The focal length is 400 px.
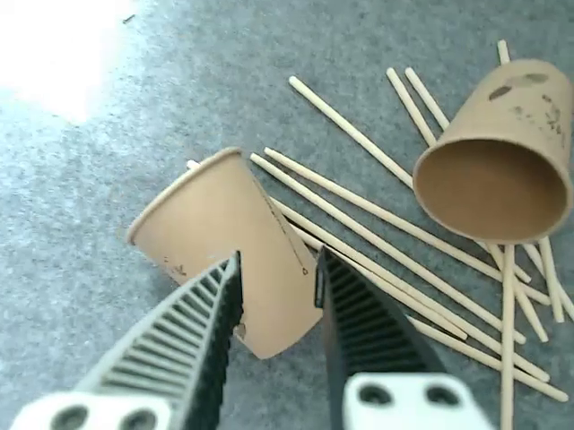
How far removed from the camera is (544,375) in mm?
224

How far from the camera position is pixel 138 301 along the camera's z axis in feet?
0.733

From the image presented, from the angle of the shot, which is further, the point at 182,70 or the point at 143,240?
the point at 182,70

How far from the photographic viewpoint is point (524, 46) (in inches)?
11.31

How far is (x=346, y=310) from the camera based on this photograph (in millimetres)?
104

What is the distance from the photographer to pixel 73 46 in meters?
0.260

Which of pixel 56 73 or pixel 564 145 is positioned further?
pixel 56 73

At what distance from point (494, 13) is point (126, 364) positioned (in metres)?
0.328

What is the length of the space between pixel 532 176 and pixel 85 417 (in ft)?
0.815

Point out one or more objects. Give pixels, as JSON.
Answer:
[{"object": "gripped cup", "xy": [220, 234]}]

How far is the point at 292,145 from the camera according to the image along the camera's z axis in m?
0.254

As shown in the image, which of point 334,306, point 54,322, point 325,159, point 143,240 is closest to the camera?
point 334,306

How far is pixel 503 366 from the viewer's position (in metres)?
0.223

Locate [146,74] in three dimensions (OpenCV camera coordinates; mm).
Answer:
(-89, -90, 259)

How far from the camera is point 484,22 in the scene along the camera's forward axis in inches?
11.40

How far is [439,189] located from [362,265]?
63 mm

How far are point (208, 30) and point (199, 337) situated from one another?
23.6cm

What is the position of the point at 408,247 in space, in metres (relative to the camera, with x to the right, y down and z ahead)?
(0.073, 0.019, 0.243)
